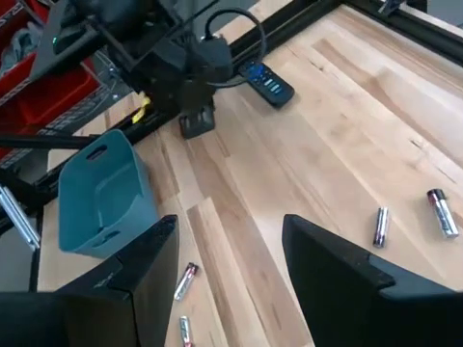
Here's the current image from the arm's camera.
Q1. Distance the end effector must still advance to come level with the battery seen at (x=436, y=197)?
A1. Approx. 19.5 centimeters.

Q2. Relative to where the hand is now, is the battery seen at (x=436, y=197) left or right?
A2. Right.

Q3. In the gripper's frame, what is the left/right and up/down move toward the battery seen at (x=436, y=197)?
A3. Right: 22.6 centimeters; down: 7.8 centimeters.

